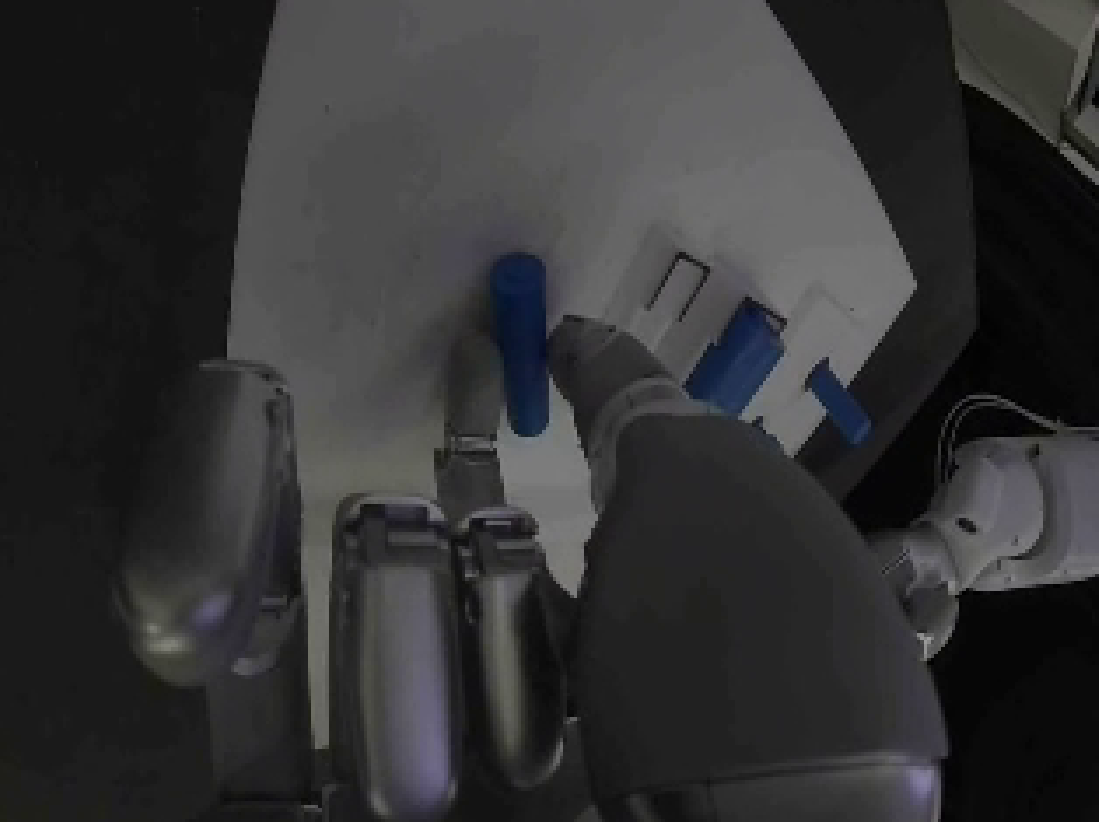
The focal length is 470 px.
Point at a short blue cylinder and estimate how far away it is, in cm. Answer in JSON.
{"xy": [519, 281], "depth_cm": 11.8}
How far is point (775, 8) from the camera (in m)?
0.113
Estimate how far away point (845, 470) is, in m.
0.513
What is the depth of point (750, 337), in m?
0.163
